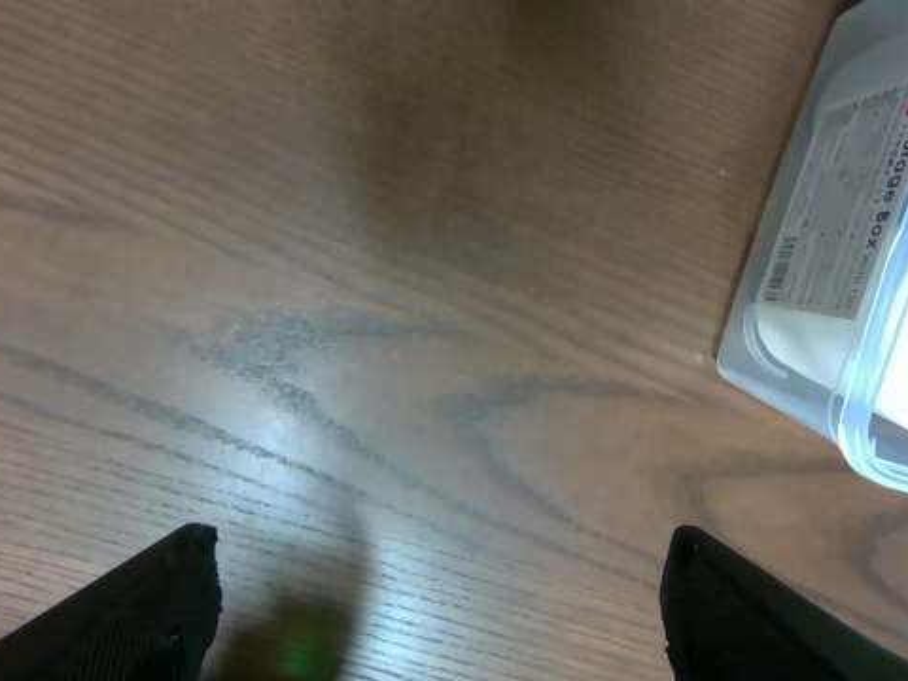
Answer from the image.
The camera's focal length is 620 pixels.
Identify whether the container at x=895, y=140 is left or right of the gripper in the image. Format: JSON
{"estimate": "right"}

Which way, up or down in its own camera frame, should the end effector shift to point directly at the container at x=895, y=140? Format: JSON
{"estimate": "up"}

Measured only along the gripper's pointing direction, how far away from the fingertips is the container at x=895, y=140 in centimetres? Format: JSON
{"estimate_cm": 12.4}

